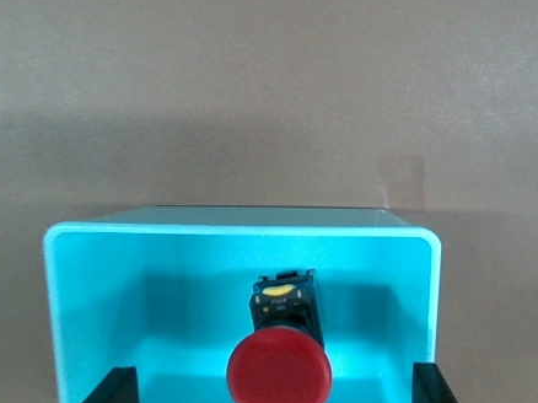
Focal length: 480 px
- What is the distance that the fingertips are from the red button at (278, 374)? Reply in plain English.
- From the fingertips, the distance to the red button at (278, 374) comes to 0.4cm.
